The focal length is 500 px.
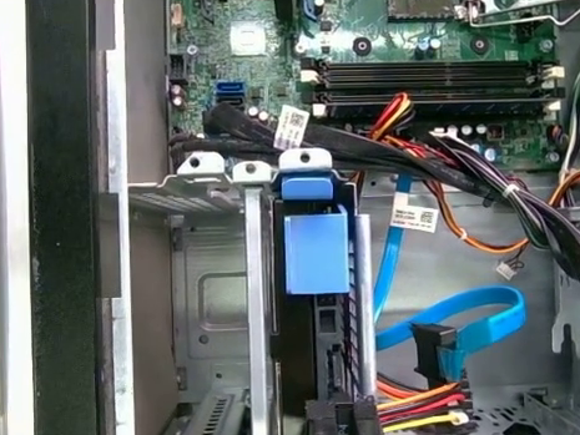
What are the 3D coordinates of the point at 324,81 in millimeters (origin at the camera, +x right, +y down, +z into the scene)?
(21, -81, 295)

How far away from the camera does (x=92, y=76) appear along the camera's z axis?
5.96 inches

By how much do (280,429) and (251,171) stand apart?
3.43 inches

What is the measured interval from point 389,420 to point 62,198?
125 millimetres

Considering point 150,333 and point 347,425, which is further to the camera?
point 150,333

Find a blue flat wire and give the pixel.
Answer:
[464, 330]

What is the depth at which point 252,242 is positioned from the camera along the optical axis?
165mm

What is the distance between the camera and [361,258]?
6.81 inches

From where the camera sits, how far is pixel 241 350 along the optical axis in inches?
12.28

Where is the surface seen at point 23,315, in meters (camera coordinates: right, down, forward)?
(-0.169, 0.063, 0.318)

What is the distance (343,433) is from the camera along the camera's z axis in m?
0.143

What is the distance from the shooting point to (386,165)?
241 millimetres

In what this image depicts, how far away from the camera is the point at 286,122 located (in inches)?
9.09

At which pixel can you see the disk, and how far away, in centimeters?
(316,251), 16.3 centimeters

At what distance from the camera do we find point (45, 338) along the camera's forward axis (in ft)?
0.474

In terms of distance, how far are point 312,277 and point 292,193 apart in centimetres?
2.8

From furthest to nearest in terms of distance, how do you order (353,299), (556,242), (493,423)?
(493,423) → (556,242) → (353,299)

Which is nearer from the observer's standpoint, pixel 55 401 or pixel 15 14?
pixel 55 401
